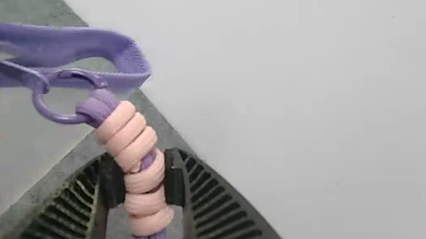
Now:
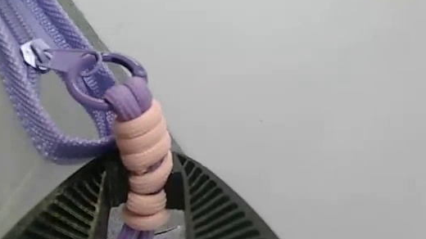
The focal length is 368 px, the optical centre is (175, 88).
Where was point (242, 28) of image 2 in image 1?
[290, 64]
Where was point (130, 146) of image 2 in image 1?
moved
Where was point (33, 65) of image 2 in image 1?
moved
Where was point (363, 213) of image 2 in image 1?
out of view
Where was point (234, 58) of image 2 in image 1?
[285, 99]
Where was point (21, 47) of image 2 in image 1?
moved
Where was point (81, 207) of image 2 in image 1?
on the gripper
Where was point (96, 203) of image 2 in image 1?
on the gripper
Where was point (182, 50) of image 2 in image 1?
[225, 94]
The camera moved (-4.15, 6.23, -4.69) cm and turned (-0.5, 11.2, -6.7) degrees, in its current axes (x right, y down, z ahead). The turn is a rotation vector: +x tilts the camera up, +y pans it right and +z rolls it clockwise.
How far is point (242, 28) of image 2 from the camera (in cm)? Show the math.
Same point in image 1: (290, 64)
Lens distortion: small
Corrected for the turn = (290, 64) rotated by (0.5, -11.2, 6.7) degrees = (217, 71)
Parallax in y = 71 − 28 = 43 px
Pixels from centre = 71 − 88 = -17 px
Depth = (focal length × move down − pixels from centre × move ahead) / parallax = (368 × 6.23 − (-17) × (-4.69)) / 43 = (2292.64 − 79.73) / 43 = 2212.91 / 43 = 51.5 cm
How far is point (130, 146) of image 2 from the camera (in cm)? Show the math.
Same point in image 1: it moved, so can't triangulate
Depth by eye ≈ 10.5 cm
